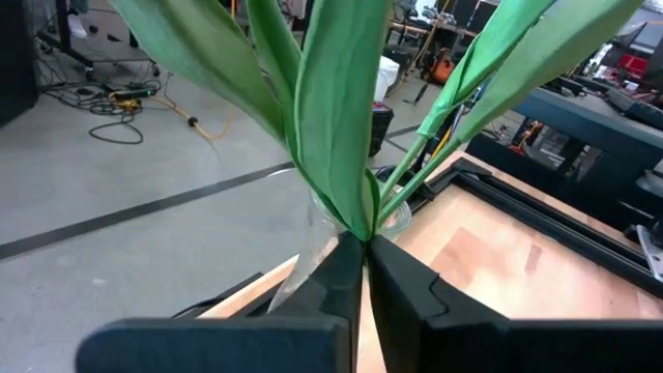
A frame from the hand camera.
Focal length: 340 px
<question>In this image, which is closer: pixel [311, 144] or pixel [6, 185]?
A: pixel [311, 144]
B: pixel [6, 185]</question>
<answer>A</answer>
<question>please estimate depth for pixel [556, 226]
A: 47 cm
B: 17 cm
C: 28 cm</question>
<answer>A</answer>
<question>Judge whether pixel [161, 112] lies more than 100 cm away from the camera.
A: No
B: Yes</question>
<answer>B</answer>
